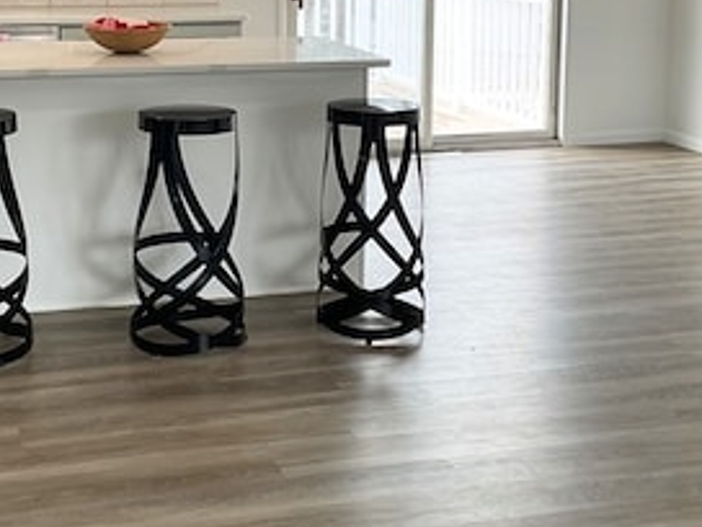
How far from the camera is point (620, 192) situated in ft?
21.6

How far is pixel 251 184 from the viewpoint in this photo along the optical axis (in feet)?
15.3

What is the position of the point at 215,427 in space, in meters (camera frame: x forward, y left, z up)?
(3.58, 0.37, -0.44)

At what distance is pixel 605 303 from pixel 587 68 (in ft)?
11.1

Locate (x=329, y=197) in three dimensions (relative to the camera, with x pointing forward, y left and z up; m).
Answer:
(4.78, 0.08, 0.25)

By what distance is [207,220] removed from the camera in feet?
14.1

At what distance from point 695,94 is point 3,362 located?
5078 mm

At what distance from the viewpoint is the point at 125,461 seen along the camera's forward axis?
3.35m

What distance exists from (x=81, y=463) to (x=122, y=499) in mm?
251

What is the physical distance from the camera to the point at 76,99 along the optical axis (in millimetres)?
4371

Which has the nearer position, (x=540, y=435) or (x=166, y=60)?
(x=540, y=435)

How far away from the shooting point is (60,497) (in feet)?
10.3

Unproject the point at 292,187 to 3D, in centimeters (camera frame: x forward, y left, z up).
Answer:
(473, 21, 28)

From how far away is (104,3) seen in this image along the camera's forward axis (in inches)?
263

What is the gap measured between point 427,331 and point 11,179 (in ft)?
4.83

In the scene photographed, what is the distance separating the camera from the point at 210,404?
3741mm

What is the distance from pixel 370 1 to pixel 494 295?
3.07 meters

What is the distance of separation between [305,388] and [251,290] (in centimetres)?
96

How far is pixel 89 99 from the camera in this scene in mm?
4384

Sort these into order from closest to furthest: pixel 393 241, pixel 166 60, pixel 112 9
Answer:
pixel 166 60 → pixel 393 241 → pixel 112 9

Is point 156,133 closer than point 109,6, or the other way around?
point 156,133

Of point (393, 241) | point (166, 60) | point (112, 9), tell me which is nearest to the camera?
point (166, 60)

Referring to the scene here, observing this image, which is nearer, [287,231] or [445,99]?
[287,231]
